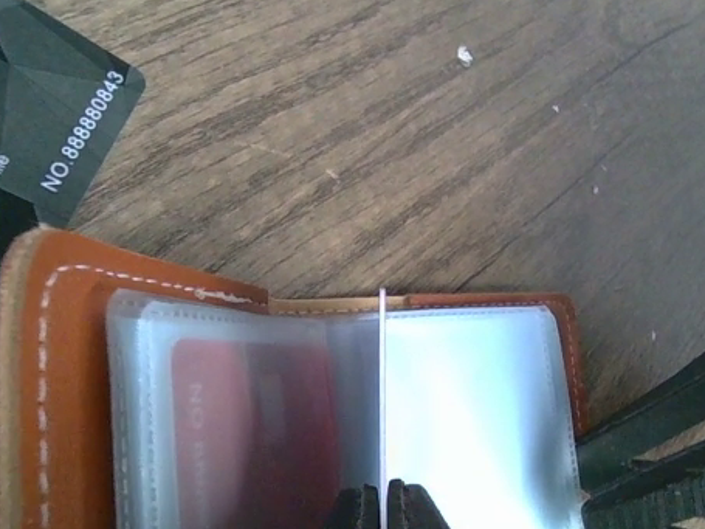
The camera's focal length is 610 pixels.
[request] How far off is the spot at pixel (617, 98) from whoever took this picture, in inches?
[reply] around 7.8 inches
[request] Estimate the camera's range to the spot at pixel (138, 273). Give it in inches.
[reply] around 3.9 inches
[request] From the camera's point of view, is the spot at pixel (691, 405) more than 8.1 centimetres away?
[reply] yes
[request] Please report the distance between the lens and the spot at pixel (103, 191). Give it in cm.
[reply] around 11.6 centimetres
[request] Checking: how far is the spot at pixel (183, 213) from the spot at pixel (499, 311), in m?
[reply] around 0.077 metres
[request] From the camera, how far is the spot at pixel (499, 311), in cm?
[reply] around 14.8 centimetres
